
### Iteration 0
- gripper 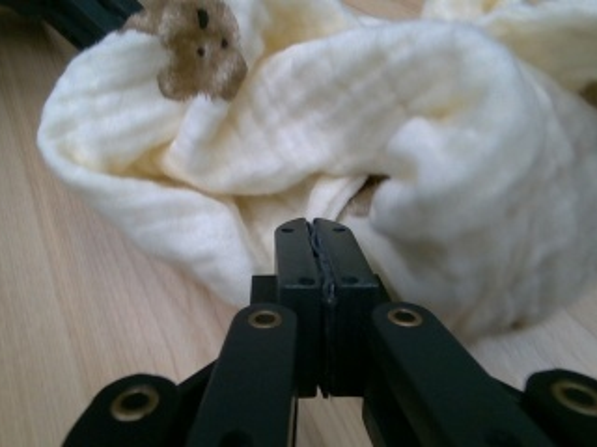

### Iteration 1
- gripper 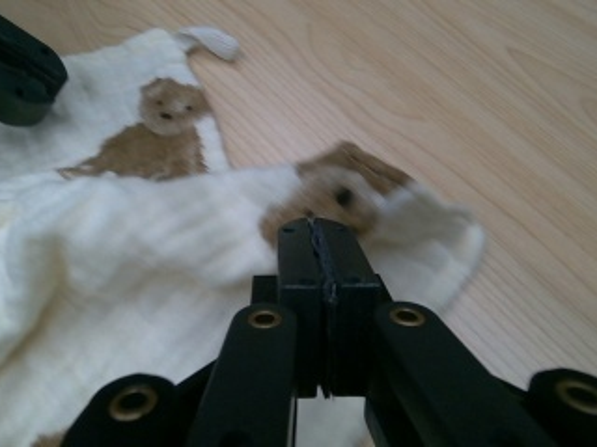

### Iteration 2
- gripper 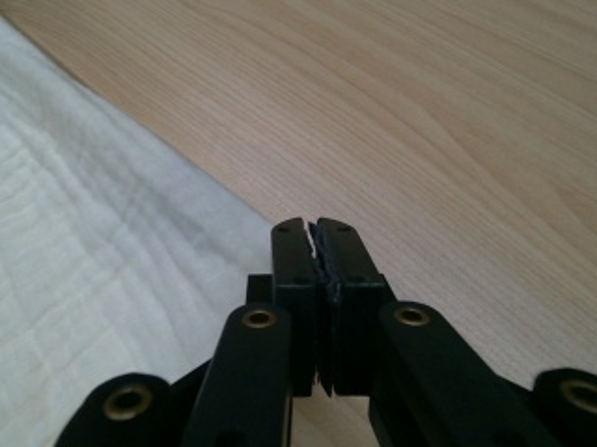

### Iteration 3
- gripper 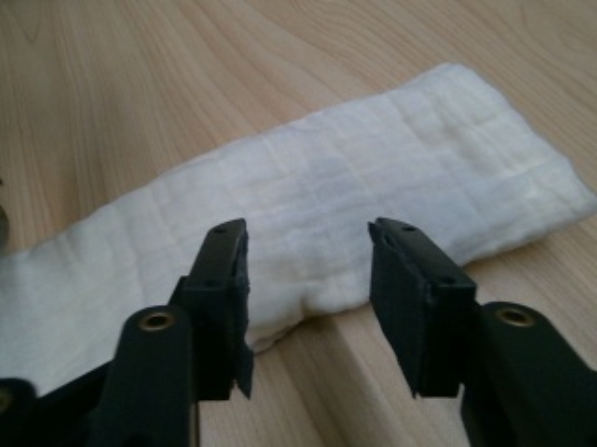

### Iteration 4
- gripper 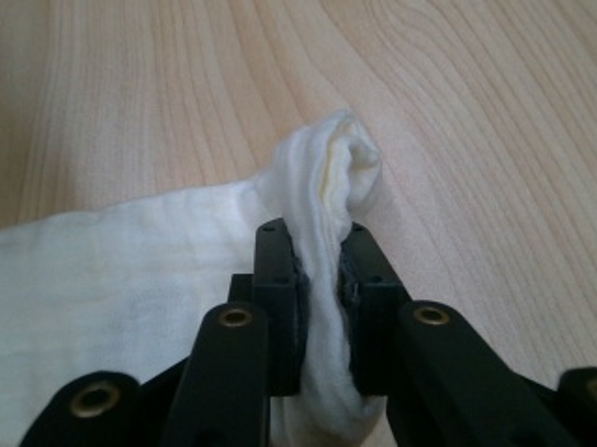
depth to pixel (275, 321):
0.074 metres
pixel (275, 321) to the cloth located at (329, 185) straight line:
0.035 metres
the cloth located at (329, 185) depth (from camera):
0.094 metres
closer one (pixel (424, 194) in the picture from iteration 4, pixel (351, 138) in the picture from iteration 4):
pixel (351, 138) in the picture from iteration 4
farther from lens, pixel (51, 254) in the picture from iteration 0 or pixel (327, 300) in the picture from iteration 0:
pixel (51, 254) in the picture from iteration 0
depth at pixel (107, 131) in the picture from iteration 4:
0.136 metres
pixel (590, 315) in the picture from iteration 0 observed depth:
0.113 metres
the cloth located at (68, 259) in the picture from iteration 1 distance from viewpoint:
0.131 metres
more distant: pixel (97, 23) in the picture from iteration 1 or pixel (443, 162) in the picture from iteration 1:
pixel (97, 23) in the picture from iteration 1
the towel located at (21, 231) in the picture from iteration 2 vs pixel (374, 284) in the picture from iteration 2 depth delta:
0.081 metres
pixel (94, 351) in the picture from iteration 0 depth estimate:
0.125 metres
